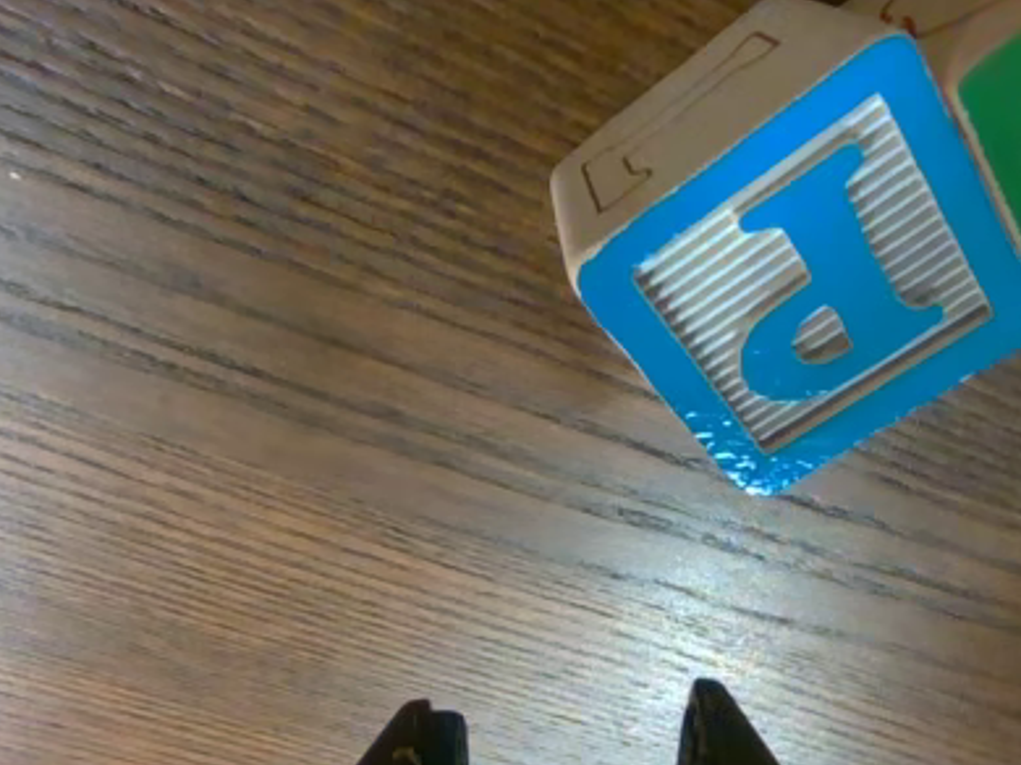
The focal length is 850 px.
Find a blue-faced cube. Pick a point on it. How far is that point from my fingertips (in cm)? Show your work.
Where the fingertips would meet: at (530, 744), depth ~ 9.5 cm
Blue-faced cube: at (797, 273), depth ~ 6.8 cm
Ahead = object depth - fingertip depth = 6.8 - 9.5 = -2.7 cm
Right of the fingertips ~ 2.2 cm
Down from the fingertips ~ -4.7 cm
Straight-line distance = sqrt(ahead**2 + right**2 + down**2) = sqrt((-2.7)**2 + 2.2**2 + (-4.7)**2) = 5.8 cm
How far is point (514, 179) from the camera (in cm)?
9.3
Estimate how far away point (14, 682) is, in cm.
13.1
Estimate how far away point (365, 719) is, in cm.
13.8
